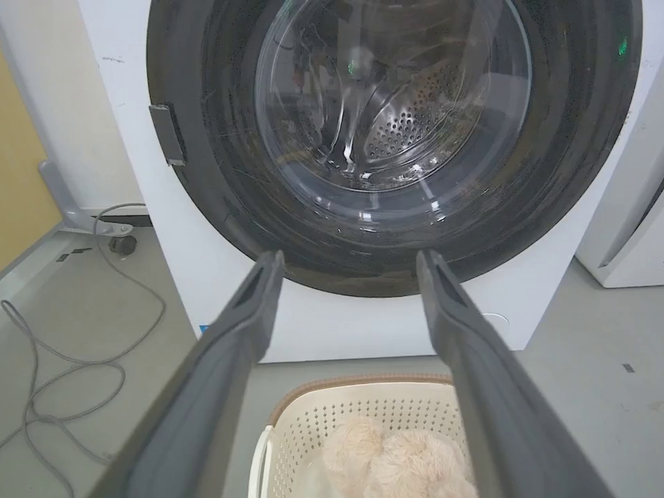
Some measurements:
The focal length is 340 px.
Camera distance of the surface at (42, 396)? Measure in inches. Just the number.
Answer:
25.7
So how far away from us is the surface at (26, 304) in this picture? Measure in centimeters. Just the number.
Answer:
85.5
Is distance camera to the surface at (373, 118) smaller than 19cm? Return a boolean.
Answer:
False
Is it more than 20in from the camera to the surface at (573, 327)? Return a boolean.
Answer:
True
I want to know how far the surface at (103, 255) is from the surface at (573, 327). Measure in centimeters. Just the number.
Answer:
122.5
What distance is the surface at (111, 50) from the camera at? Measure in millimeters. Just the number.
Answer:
334
